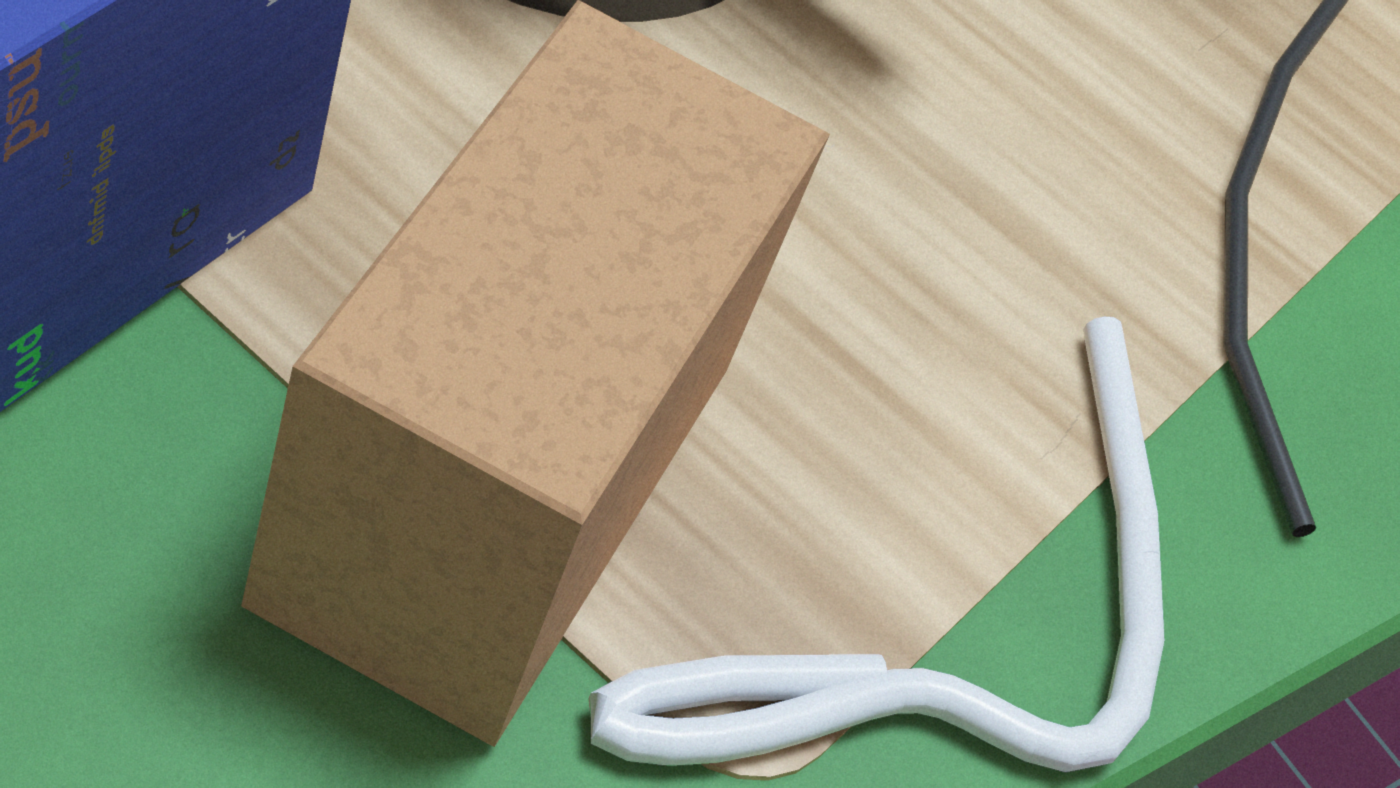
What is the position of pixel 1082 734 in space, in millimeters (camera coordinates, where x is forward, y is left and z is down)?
(363, -54, 48)

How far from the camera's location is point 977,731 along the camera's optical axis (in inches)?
14.26

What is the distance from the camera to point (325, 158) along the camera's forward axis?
398 millimetres

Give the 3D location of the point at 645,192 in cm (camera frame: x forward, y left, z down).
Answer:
(33.4, 0.7, -2.6)

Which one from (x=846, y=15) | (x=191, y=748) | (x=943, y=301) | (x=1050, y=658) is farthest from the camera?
(x=846, y=15)

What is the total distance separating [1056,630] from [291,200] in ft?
0.43

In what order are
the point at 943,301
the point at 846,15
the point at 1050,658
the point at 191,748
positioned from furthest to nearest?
the point at 846,15 → the point at 943,301 → the point at 1050,658 → the point at 191,748

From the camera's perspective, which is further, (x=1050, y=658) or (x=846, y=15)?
(x=846, y=15)

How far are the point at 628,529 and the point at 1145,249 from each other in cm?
11.4

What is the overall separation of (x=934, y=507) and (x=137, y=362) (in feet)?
0.39

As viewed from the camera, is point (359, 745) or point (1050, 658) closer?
point (359, 745)

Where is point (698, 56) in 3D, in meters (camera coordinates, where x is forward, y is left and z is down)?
(0.432, 0.000, -0.057)

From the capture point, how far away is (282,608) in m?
0.34

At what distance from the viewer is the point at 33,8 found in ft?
0.99

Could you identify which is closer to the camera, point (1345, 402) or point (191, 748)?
point (191, 748)

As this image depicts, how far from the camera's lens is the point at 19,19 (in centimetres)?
30.2

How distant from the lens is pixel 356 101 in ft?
1.33

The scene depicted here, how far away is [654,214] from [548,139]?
1.7cm

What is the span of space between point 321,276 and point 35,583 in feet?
0.22

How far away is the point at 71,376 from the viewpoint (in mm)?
364

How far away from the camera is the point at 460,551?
1.036ft

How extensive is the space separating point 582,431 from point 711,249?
3.6cm

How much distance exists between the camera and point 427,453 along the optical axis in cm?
30.5
